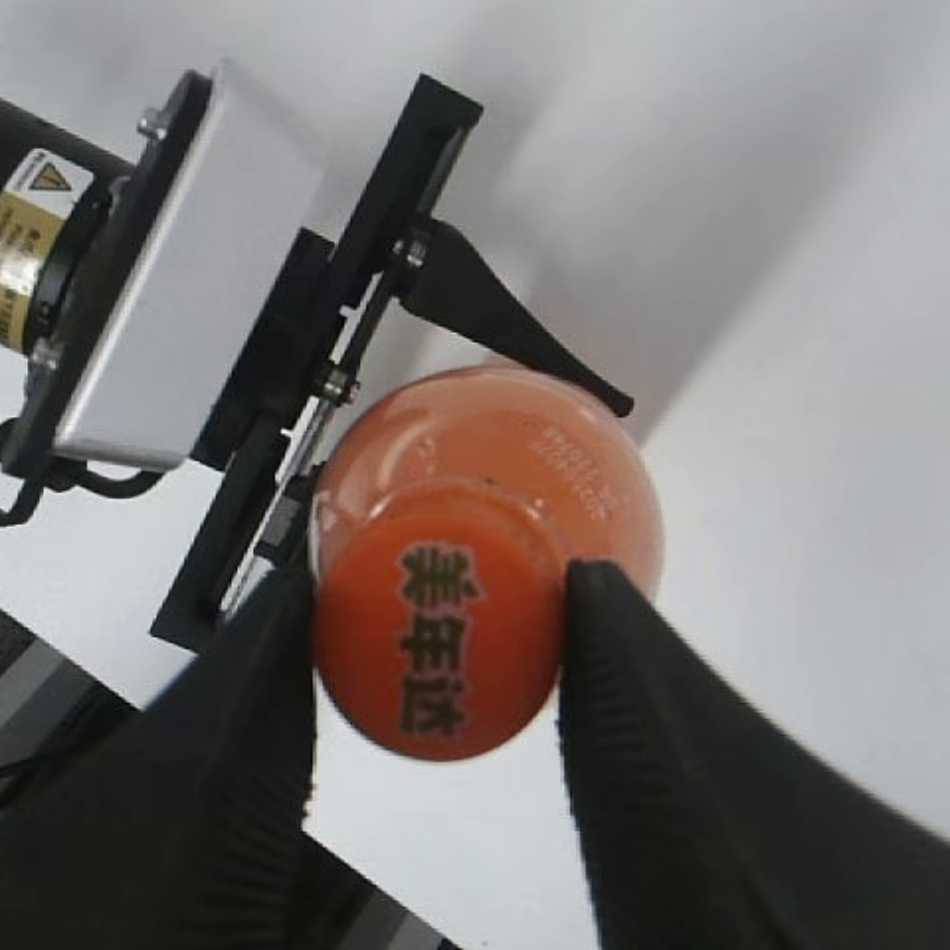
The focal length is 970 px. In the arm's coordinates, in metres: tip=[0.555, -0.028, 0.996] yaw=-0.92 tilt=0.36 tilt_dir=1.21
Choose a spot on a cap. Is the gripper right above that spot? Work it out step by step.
Cap: at (438, 642)
Spot straight below the gripper: (442, 641)
Gap right in the image ~ 0.002 m
Gap up in the image ~ 0.002 m
Image right, in the arm's axes = (cos(yaw), sin(yaw)) = (cos(-0.92), sin(-0.92)) = (0.606, -0.796)
Image up, in the arm's axes = (-sin(yaw), cos(yaw)) = (0.796, 0.606)
Move = gap right * image right + gap up * image up = 0.002 * (0.606, -0.796) + 0.002 * (0.796, 0.606) = (0.003, 0.000) m
Target = tip + move = (0.555, -0.028) + (0.003, 0.000) = (0.558, -0.028) m
Length of the move = sqrt(0.003**2 + 0.000**2) = 0.003 m
Lined up (within 0.02 m)? 0.003 < 0.02, so yes
